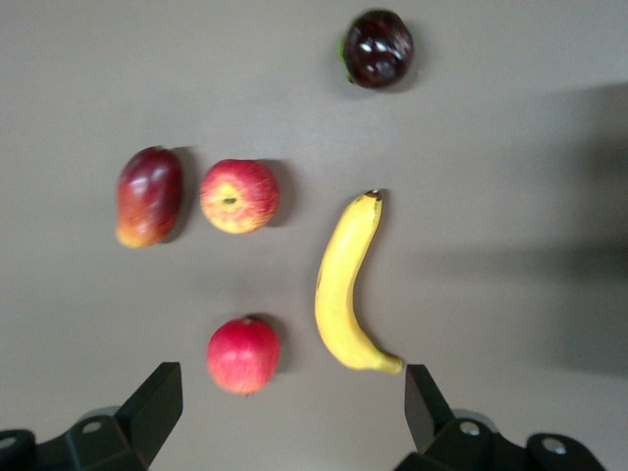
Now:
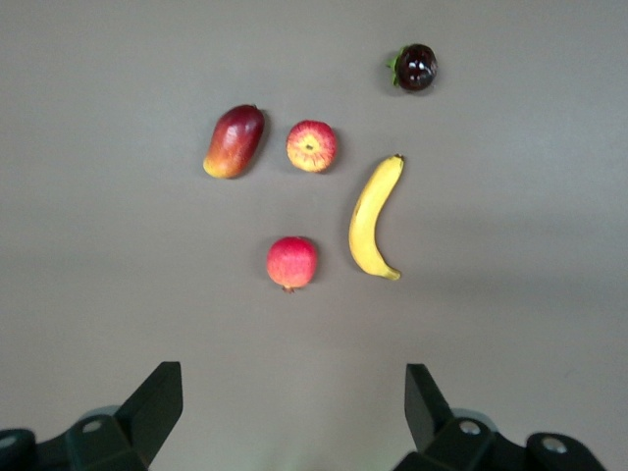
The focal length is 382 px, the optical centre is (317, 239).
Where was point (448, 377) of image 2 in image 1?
out of view
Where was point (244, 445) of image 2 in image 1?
out of view
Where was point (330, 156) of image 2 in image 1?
[261, 210]
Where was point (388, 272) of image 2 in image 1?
[381, 363]
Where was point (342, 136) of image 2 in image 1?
[292, 170]
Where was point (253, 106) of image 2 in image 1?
[160, 148]
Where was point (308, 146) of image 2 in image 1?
[227, 200]
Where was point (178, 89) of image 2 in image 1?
[83, 136]
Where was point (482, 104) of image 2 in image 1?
[503, 88]
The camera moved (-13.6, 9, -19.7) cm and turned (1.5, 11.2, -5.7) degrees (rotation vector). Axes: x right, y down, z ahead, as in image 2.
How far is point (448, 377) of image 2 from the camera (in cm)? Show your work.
In image 1: out of view, so can't triangulate
Depth ≈ 63.7 cm
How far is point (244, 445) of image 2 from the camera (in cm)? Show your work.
In image 1: out of view, so can't triangulate
Depth ≈ 70.2 cm
